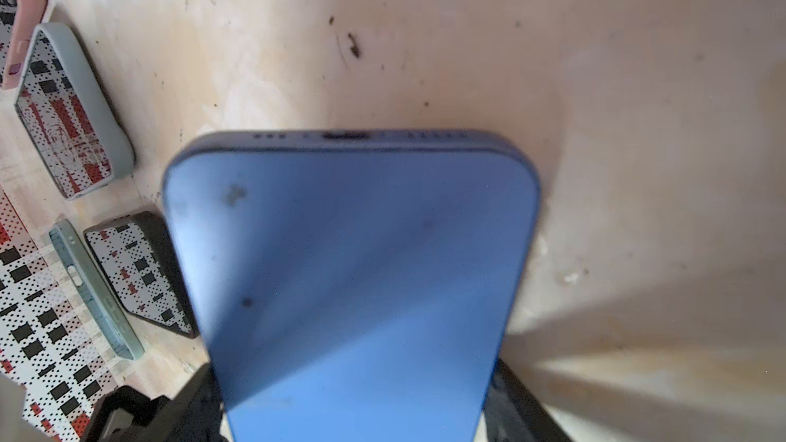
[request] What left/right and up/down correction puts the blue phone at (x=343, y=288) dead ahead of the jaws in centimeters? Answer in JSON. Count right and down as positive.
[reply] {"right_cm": 0.1, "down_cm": -3.7}
